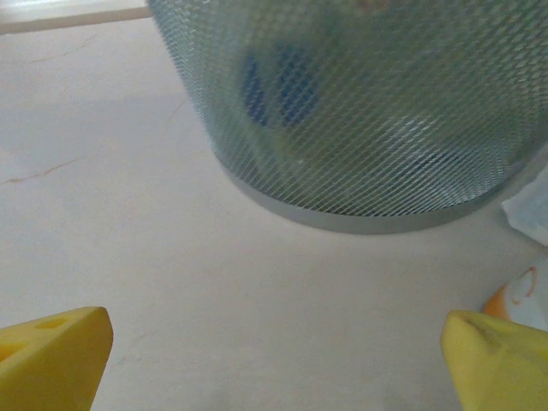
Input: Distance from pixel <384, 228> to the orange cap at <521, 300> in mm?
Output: 67 millimeters
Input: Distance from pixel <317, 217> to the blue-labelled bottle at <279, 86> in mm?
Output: 80 millimeters
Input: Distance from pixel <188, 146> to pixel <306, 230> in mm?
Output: 107 millimeters
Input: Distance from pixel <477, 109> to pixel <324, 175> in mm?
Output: 61 millimeters
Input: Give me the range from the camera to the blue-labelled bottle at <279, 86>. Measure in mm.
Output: 114 millimeters
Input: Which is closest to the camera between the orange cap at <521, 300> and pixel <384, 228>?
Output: The orange cap at <521, 300>
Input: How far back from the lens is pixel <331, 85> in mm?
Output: 105 millimeters
